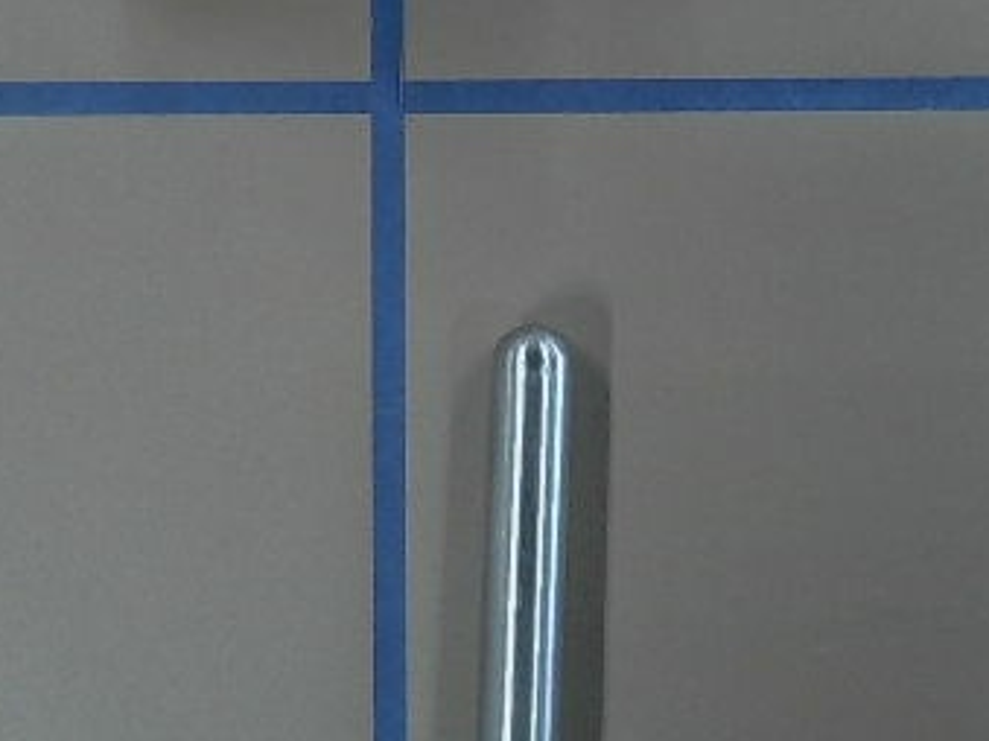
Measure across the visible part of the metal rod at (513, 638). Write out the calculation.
Physical span: about 2.1 cm
Edges: (485, 637), (558, 640)
Apparent span = sqrt((558 - 485)^2 + (640 - 637)^2) = 73 px
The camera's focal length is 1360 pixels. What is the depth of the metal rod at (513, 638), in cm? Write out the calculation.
Distance = focal length * physical span / apparent span = 1360 * 2.1 / 73 = 39.1 cm
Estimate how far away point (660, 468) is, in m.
0.399
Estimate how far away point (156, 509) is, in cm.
40.0
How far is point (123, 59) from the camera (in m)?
0.399
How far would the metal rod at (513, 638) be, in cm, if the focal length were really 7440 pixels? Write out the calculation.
Distance = focal length * physical span / apparent span = 7440 * 2.1 / 73 = 214.0 cm
